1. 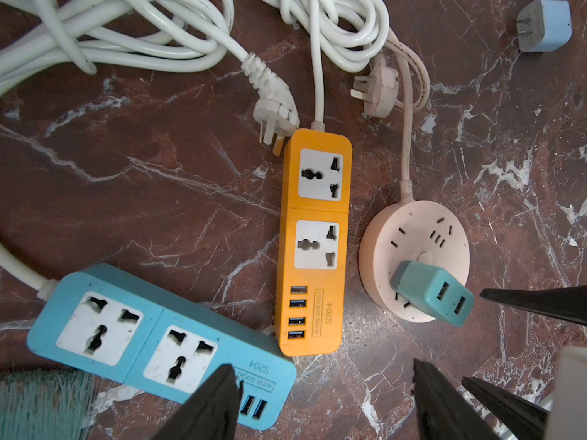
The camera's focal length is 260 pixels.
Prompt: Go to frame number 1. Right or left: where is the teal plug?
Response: right

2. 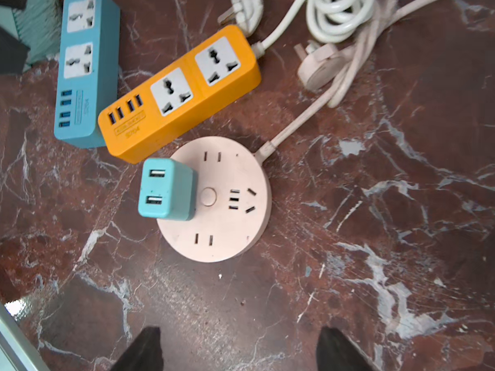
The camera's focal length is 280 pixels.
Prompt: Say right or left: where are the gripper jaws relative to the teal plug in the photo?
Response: right

